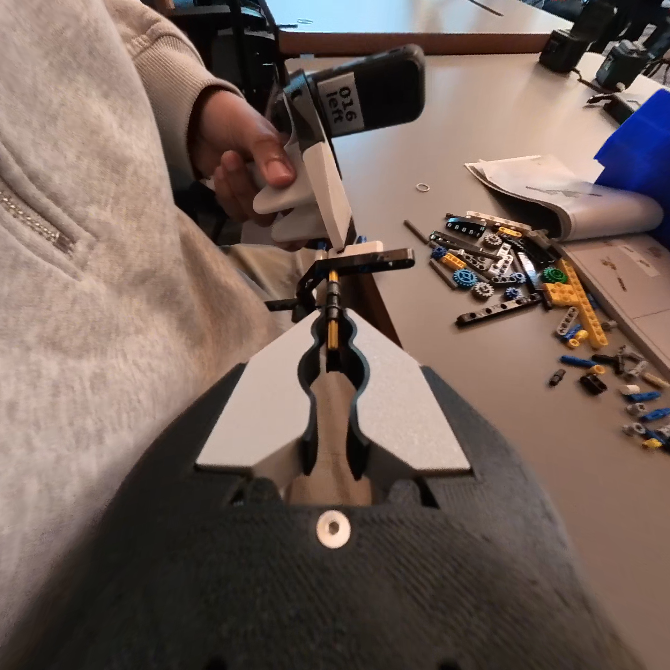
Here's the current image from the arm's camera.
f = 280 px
* **the spot at pixel (430, 363) camera range (inches):** 8.8
* **distance camera to the spot at pixel (262, 259) (inches):** 12.7
* **direct distance the spot at pixel (257, 23)–the spot at pixel (71, 593) (inches):** 40.2
* **Distance (the spot at pixel (664, 564), the spot at pixel (74, 245)) (inches):** 12.6
* **nearest to cam (the spot at pixel (257, 23)|the spot at pixel (392, 178)):** spot at pixel (392, 178)
* **the spot at pixel (430, 363) distance from the spot at pixel (392, 178) (inches):** 10.2
* **the spot at pixel (74, 245) z distance from camera (inches):** 3.4
* **the spot at pixel (71, 593) depth value (inches):** 3.5
